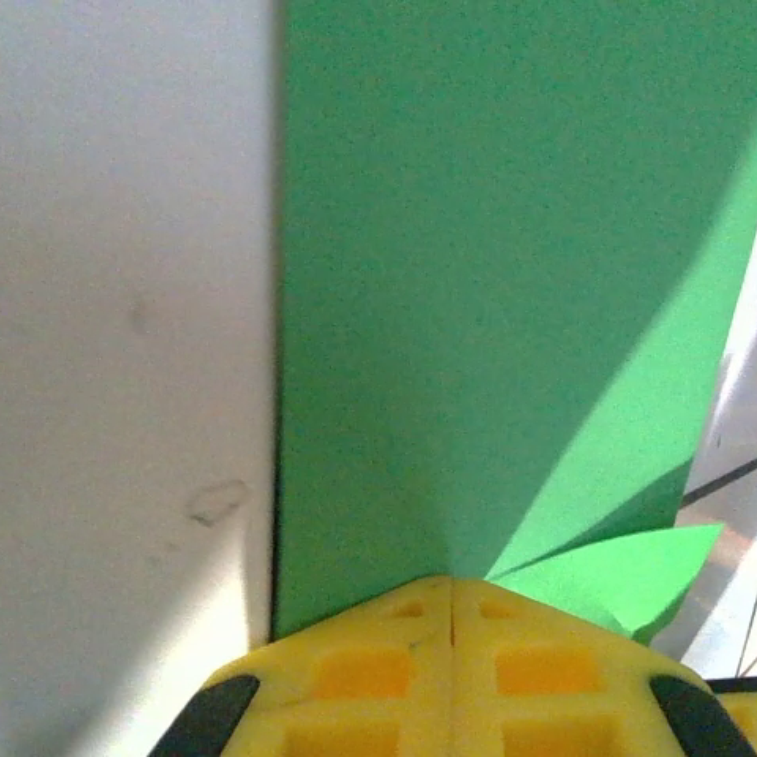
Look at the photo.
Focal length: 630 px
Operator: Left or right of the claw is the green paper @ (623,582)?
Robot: right
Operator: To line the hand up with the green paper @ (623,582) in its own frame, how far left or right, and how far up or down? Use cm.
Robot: right 3.8, down 2.2
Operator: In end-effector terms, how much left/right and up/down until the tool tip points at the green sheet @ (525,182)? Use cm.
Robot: right 1.0, up 6.0
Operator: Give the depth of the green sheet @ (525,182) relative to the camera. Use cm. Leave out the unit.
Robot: 8.0
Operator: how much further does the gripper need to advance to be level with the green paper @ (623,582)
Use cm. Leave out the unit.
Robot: 2.8
